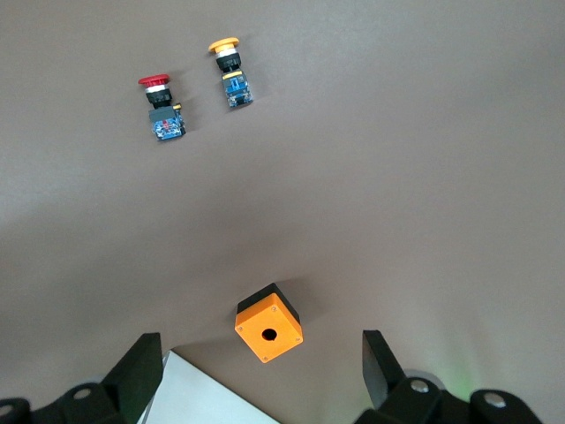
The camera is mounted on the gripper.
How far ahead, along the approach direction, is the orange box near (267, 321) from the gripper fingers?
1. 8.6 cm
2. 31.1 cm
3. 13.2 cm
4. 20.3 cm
2
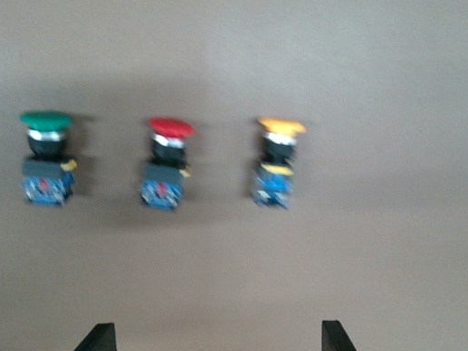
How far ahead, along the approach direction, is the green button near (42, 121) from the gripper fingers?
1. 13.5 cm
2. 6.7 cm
1
